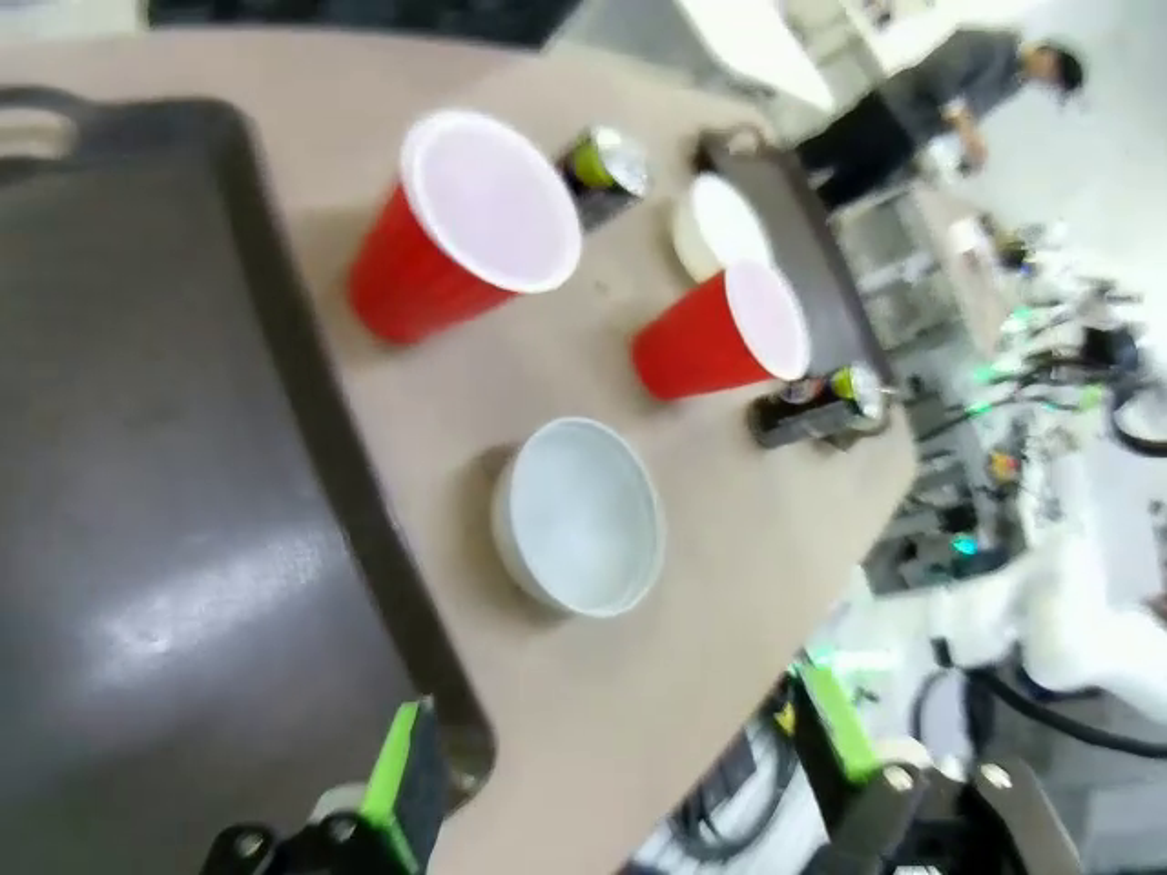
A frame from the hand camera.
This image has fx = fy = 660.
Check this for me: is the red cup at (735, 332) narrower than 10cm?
yep
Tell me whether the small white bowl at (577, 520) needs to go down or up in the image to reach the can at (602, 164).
up
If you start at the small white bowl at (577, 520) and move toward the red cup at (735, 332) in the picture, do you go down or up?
up
